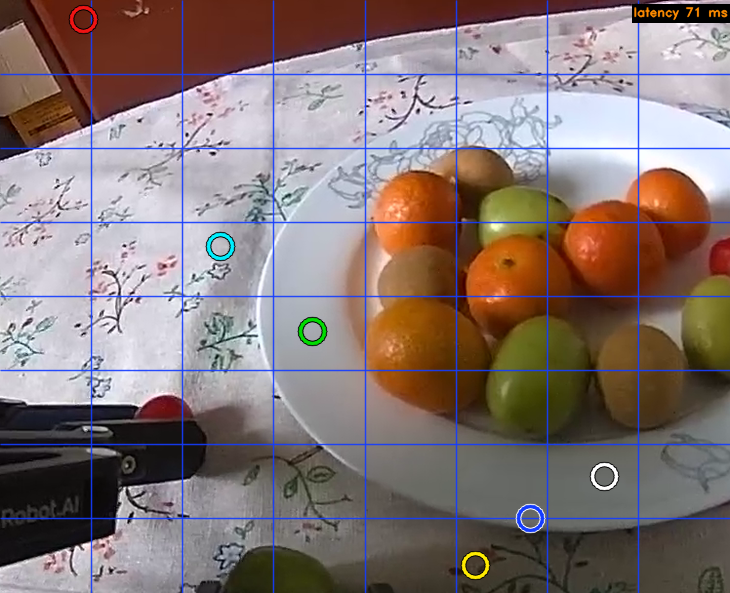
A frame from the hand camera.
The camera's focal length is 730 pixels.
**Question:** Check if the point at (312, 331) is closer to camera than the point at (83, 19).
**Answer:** Yes.

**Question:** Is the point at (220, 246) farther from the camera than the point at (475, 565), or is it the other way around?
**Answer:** The point at (220, 246).

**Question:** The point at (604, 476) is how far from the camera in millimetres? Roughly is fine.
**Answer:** Roughly 175 millimetres.

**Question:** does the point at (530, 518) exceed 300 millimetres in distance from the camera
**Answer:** No.

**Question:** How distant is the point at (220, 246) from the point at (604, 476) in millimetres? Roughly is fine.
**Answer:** Roughly 185 millimetres.

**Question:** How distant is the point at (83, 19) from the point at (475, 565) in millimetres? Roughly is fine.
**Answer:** Roughly 359 millimetres.

